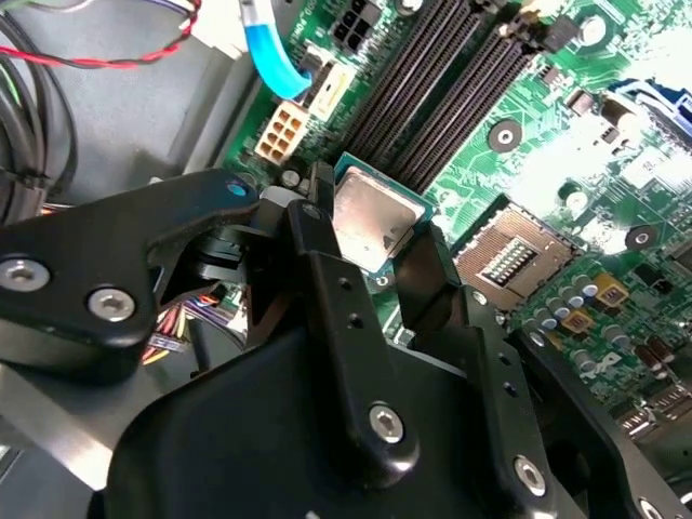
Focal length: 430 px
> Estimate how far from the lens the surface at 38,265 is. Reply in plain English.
Seen from the camera, the surface at 38,265 lies at a depth of 6.3 cm.
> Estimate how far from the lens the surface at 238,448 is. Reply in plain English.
Seen from the camera, the surface at 238,448 lies at a depth of 5.9 cm.
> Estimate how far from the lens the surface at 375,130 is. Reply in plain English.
Seen from the camera, the surface at 375,130 lies at a depth of 14.4 cm.
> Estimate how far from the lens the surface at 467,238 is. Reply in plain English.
Seen from the camera, the surface at 467,238 lies at a depth of 17.2 cm.
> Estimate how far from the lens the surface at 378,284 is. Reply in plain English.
Seen from the camera, the surface at 378,284 lies at a depth of 18.5 cm.
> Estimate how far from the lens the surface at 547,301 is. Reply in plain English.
Seen from the camera, the surface at 547,301 lies at a depth of 18.7 cm.
